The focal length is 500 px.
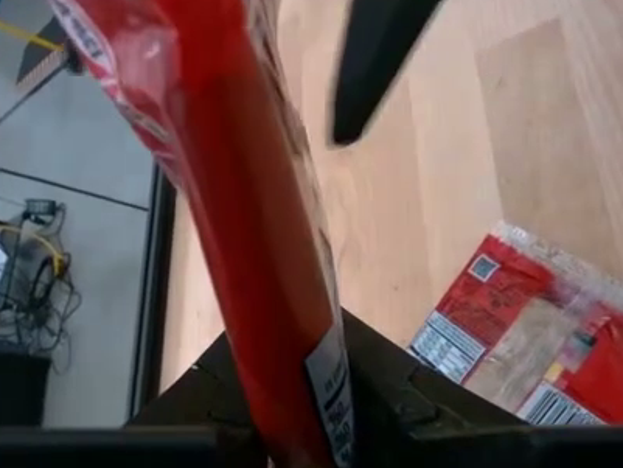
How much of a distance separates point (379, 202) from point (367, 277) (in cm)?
5.1

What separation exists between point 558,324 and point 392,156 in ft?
0.500

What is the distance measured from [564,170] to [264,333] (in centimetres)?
26.3

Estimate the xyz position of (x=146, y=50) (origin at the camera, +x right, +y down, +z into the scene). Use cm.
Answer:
(-1.7, -1.9, 5.0)

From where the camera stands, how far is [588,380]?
0.236m

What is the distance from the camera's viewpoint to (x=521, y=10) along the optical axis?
32.4 centimetres

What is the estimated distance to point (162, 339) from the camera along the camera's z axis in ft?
1.463

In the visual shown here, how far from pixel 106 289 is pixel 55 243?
0.623m

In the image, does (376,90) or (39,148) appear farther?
(39,148)

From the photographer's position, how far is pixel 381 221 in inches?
13.45

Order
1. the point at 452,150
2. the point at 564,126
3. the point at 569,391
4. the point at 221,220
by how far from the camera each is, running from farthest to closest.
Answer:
1. the point at 452,150
2. the point at 564,126
3. the point at 569,391
4. the point at 221,220

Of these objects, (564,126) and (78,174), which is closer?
(564,126)

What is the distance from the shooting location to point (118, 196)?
89.02 inches

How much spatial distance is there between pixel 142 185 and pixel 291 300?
2242 mm

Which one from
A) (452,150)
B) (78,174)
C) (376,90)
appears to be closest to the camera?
(376,90)

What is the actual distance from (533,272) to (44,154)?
3299 millimetres

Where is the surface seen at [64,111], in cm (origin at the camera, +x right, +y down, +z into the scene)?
(-155.2, -77.3, 300.5)

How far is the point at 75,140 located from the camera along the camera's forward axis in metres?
2.767

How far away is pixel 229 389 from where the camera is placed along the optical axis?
65mm

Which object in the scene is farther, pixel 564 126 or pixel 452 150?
pixel 452 150

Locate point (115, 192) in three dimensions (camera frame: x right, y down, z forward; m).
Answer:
(-0.926, -0.199, 2.291)

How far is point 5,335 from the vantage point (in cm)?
220.3

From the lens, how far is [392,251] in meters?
0.330
